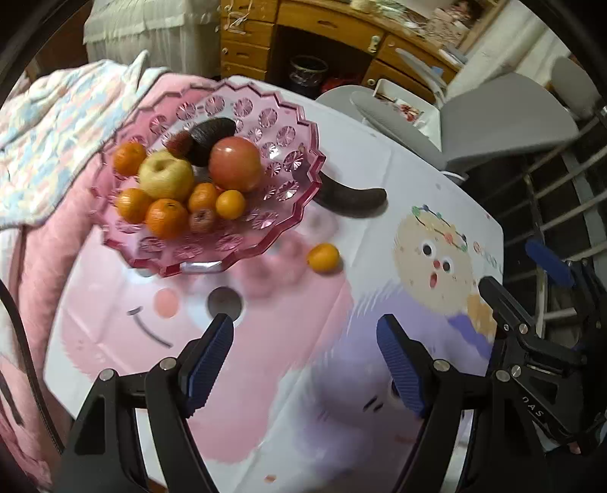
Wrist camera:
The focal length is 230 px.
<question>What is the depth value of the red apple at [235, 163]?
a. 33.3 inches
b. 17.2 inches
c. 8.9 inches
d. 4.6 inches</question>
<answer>c. 8.9 inches</answer>
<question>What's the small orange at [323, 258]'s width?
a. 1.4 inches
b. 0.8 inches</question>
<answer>a. 1.4 inches</answer>
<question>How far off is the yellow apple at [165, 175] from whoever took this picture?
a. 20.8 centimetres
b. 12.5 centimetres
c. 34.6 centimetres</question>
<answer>a. 20.8 centimetres</answer>
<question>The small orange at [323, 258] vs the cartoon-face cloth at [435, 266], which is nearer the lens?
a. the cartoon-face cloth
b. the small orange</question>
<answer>b. the small orange</answer>
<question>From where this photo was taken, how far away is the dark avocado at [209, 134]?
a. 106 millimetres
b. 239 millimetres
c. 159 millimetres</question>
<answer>b. 239 millimetres</answer>
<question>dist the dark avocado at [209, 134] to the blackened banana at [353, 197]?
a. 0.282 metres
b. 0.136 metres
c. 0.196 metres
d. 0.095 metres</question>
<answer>c. 0.196 metres</answer>
